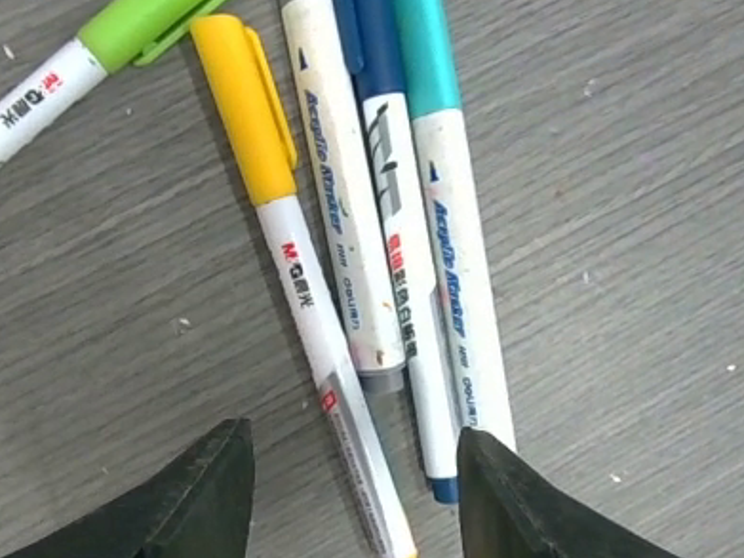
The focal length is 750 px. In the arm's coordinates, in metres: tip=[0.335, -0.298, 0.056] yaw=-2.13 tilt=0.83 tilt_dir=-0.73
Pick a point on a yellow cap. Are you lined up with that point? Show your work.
Yellow cap: at (234, 65)
Spot straight below the gripper: (330, 416)
Offset right in the picture: about -0.023 m
Offset up in the picture: about 0.079 m
Picture right, in the arm's axes = (cos(yaw), sin(yaw)) = (cos(-2.13), sin(-2.13)) = (-0.531, -0.848)
Picture up, in the arm's axes = (-sin(yaw), cos(yaw)) = (0.848, -0.531)
Move = offset right * picture right + offset up * picture up = -0.023 * (-0.531, -0.848) + 0.079 * (0.848, -0.531) = (0.079, -0.022) m
Goal = tip + move = (0.335, -0.298) + (0.079, -0.022) = (0.414, -0.320) m
Length of the move = sqrt(0.079^2 + (-0.022)^2) = 0.082 m
Lined up (within 0.02 m)? 0.082 >= 0.02, so no
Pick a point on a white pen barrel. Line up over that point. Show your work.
White pen barrel: at (442, 143)
Spot straight below the gripper: (330, 416)
Offset right in the picture: about 0.025 m
Offset up in the picture: about 0.064 m
Picture right, in the arm's axes = (cos(yaw), sin(yaw)) = (cos(-2.13), sin(-2.13)) = (-0.531, -0.848)
Picture up, in the arm's axes = (-sin(yaw), cos(yaw)) = (0.848, -0.531)
Move = offset right * picture right + offset up * picture up = 0.025 * (-0.531, -0.848) + 0.064 * (0.848, -0.531) = (0.041, -0.055) m
Goal = tip + move = (0.335, -0.298) + (0.041, -0.055) = (0.376, -0.353) m
Length of the move = sqrt(0.041^2 + (-0.055)^2) = 0.069 m
Already lined up (within 0.02 m)? 0.069 >= 0.02, so no
